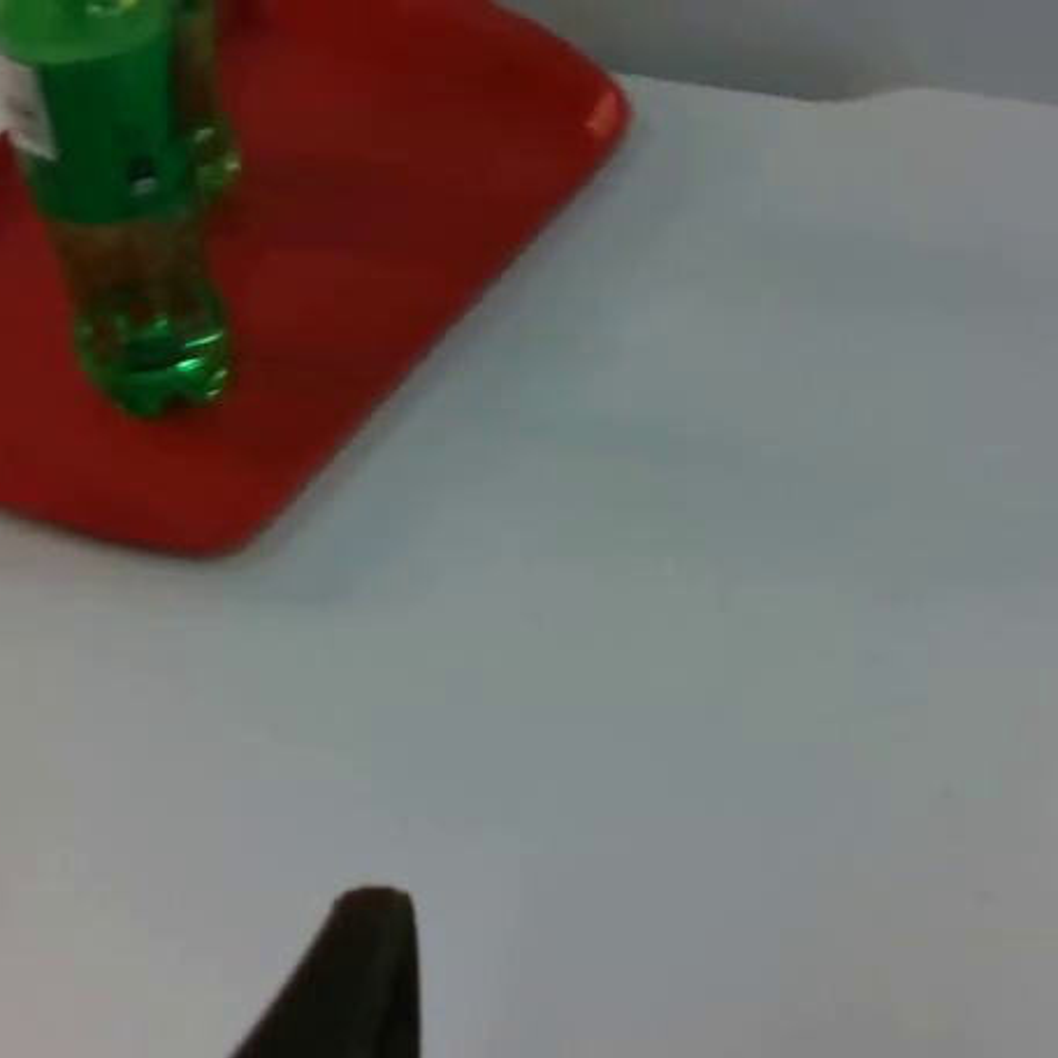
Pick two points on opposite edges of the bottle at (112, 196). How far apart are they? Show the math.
Real span ≈ 5.4 cm
Opposite edges: (43, 214), (194, 177)
Span in pixels = √((194 - 43)² + (214 - 177)²) = 155 px
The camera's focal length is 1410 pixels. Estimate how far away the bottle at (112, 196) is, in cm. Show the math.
Depth = focal length · real span / span in pixels = 1410 · 5.4 / 155 = 49.1 cm
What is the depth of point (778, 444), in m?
0.554
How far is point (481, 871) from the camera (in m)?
0.436
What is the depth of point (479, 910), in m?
0.427
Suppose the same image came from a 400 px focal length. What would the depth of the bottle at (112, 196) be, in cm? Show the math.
Depth = focal length · real span / span in pixels = 400 · 5.4 / 155 = 13.9 cm
